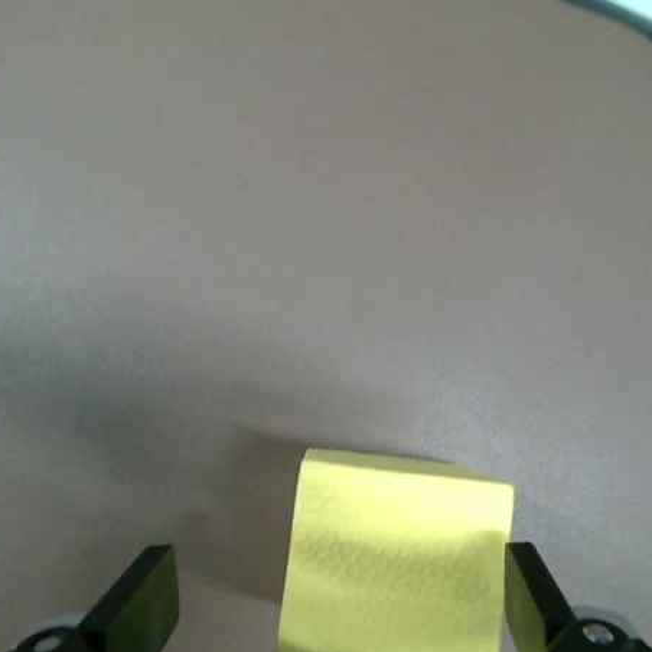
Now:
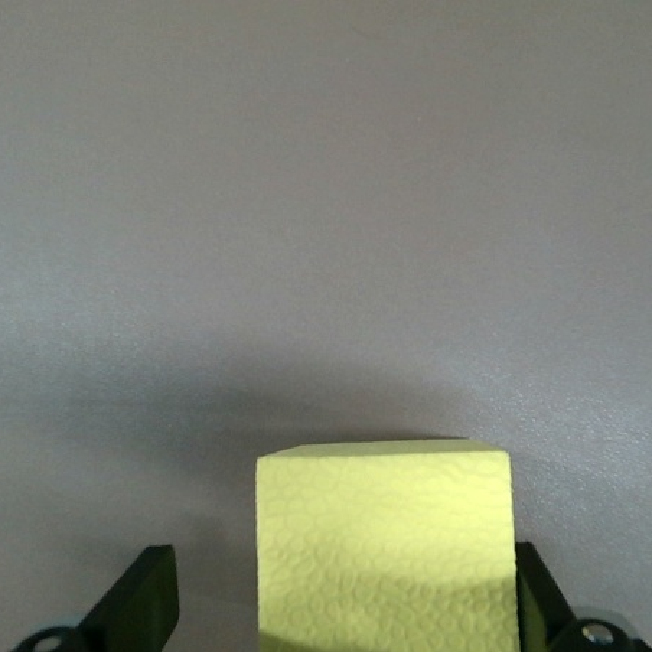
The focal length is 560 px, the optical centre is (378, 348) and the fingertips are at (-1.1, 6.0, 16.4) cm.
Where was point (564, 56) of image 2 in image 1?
[585, 146]
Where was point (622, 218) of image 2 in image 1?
[612, 295]
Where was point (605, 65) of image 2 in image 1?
[618, 161]
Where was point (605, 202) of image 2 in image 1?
[600, 278]
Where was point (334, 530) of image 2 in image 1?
[360, 532]
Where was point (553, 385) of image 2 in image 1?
[532, 429]
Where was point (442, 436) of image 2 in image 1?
[435, 458]
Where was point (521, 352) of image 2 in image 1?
[511, 396]
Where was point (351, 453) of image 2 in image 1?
[384, 467]
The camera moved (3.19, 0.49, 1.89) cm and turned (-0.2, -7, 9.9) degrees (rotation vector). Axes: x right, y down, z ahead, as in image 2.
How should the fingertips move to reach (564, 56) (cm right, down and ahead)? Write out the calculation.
Match in image 1: (585, 146)
Lens distortion: small
Without the rotation = (585, 146) rotated by (0.2, 7, -9.9) degrees = (626, 93)
Disparity in x = 626 − 564 = 62 px
Pixels from centre = 626 − 378 = 248 px
Depth = (focal length × move right − pixels from centre × move ahead) ÷ disparity = (560 × 3.19 − 248 × 1.89) ÷ 62 = (1786.4 − 468.72) ÷ 62 = 1317.68 ÷ 62 = 21.3 cm
Right of the camera ≈ 7.2 cm
Down from the camera ≈ -11.2 cm
Offset = (right, down, depth) − fingertips = (7.2, -11.2, 21.3) − (-1.1, 6.0, 16.4) = (8.3, -17.2, 4.9) cm
Between the fingers? no
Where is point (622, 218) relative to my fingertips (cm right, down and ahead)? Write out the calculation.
Match in image 1: (612, 295)
Lens distortion: small
Without the rotation = (612, 295) rotated by (0.2, 7, -9.9) degrees = (683, 242)
Disparity in x = 683 − 622 = 61 px
Pixels from centre = 683 − 378 = 305 px
Depth = (focal length × move right − pixels from centre × move ahead) ÷ disparity = (560 × 3.19 − 305 × 1.89) ÷ 61 = (1786.4 − 576.45) ÷ 61 = 1209.95 ÷ 61 = 19.8 cm
Right of the camera = (x − centre x) × depth ÷ focal length = (622 − 378) × 19.8 ÷ 560 = 8.6 cm
Down from the camera = (y − centre y) × depth ÷ focal length = (218 − 348) × 19.8 ÷ 560 = -4.6 cm
Offset = (right, down, depth) − fingertips = (8.6, -4.6, 19.8) − (-1.1, 6.0, 16.4) = (9.7, -10.6, 3.4) cm
Between the fingers? no
